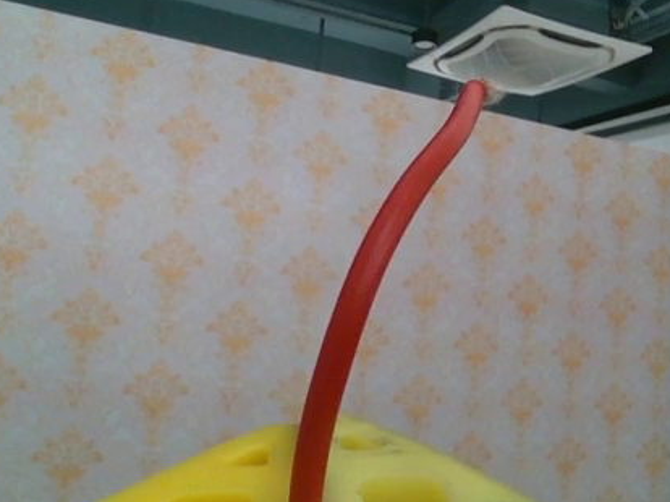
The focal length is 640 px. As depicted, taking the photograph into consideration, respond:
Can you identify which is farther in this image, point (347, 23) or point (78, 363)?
point (347, 23)

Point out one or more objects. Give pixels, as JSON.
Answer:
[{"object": "red cable", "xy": [356, 308]}]

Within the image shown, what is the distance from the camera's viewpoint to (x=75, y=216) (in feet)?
1.880

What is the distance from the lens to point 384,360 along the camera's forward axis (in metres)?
0.700

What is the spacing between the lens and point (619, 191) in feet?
2.761

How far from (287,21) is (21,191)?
3266mm

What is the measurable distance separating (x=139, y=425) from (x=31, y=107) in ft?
1.011

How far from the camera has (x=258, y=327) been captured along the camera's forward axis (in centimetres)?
64.3

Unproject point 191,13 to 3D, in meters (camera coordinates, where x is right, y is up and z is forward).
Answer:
(-0.789, 1.308, 3.401)

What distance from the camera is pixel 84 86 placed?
576 millimetres

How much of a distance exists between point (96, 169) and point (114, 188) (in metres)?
0.024

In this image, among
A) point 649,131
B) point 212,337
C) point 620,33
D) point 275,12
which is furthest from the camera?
point 649,131

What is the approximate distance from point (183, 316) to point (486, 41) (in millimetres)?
3042

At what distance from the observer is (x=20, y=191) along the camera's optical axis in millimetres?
553

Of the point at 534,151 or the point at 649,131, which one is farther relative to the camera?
the point at 649,131

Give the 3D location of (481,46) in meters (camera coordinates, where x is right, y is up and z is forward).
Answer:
(0.774, 1.084, 3.335)

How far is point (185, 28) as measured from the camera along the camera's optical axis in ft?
11.127

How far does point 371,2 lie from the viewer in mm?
3505
